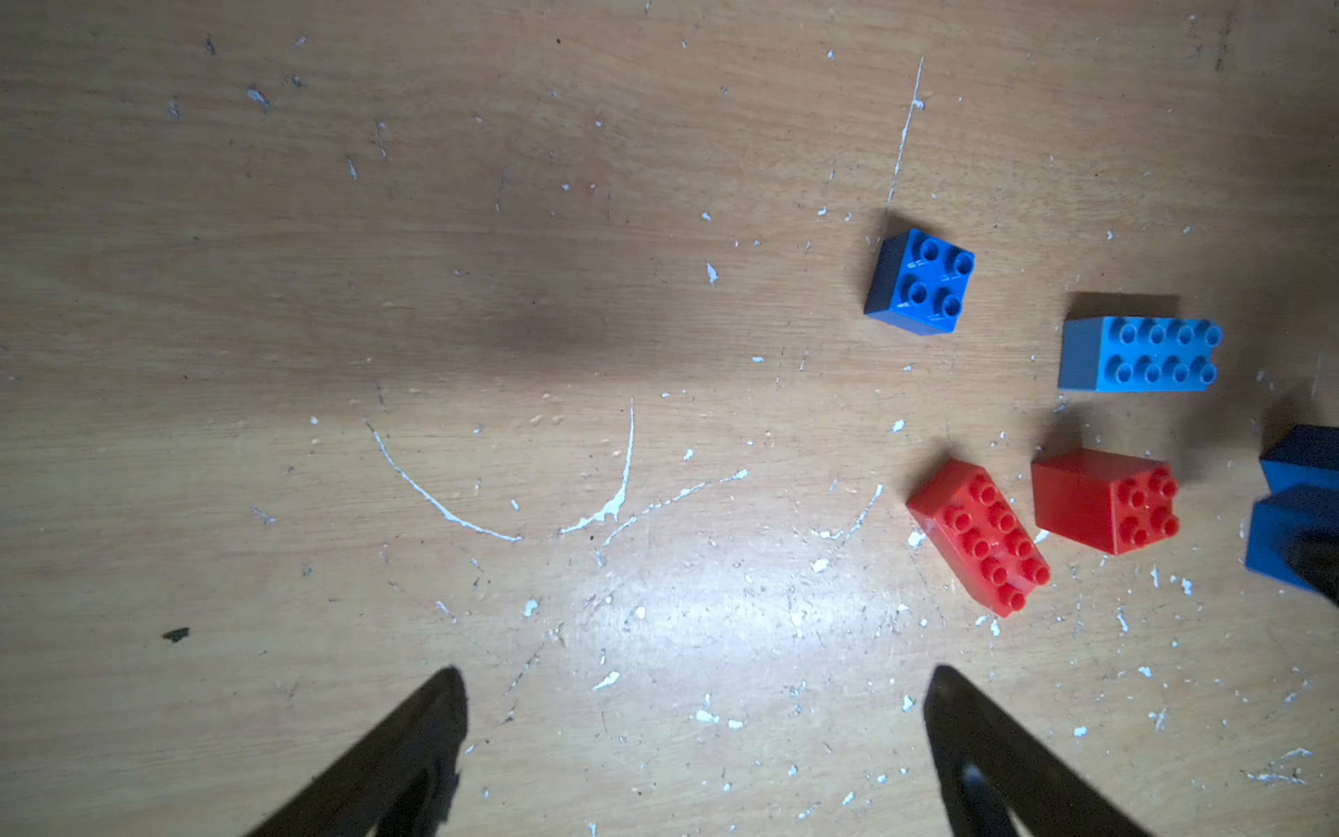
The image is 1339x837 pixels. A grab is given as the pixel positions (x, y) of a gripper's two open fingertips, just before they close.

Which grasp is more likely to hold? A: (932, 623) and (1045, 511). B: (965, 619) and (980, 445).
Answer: B

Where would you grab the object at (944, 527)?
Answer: [[930, 575], [1010, 497]]

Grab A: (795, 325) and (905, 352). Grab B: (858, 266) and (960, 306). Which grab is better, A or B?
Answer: B

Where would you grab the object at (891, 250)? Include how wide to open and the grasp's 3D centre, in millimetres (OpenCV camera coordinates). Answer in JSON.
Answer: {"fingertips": [[895, 354], [925, 218]], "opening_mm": 56, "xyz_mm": [102, -55, 207]}

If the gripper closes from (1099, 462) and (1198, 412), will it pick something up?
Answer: No

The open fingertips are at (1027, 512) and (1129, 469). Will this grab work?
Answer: Yes

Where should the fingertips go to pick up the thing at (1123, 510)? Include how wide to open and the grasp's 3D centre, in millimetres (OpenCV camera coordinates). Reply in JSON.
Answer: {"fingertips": [[1073, 544], [1074, 441]], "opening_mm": 50, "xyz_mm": [195, 34, 231]}

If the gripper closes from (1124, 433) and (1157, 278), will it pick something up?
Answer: Yes

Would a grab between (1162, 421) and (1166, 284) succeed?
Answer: Yes

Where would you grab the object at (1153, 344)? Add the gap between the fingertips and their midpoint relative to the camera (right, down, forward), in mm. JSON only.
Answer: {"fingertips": [[1117, 412], [1130, 298]], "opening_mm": 53, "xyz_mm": [222, -30, 233]}

